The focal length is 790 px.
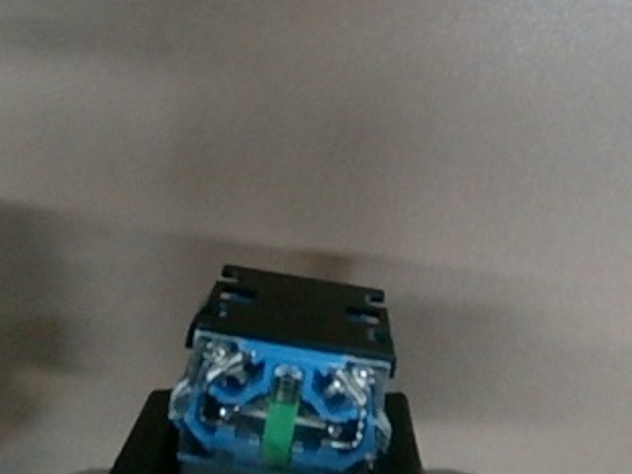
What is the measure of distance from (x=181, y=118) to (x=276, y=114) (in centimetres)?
2.0

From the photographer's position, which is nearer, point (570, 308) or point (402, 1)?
point (402, 1)

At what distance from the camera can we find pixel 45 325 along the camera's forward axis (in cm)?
18.4

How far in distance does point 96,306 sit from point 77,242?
0.053ft

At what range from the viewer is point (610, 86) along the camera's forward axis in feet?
0.51

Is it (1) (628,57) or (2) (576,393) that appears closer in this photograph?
(1) (628,57)

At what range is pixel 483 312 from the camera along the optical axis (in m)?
0.18

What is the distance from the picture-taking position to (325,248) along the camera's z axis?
173 millimetres

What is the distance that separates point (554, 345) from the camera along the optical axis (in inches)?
7.09

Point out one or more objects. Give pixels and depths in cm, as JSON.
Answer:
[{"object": "yellow button", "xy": [278, 420], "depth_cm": 13.8}]

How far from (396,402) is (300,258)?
0.04 m

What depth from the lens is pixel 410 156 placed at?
0.16 m

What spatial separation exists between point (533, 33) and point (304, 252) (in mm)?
67

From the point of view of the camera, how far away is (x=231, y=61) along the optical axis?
0.517ft

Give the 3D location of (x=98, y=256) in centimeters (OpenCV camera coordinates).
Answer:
(-4.8, 0.4, 17.6)

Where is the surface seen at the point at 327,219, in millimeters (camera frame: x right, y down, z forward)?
(2, -4, 170)

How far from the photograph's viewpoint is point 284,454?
0.14 metres
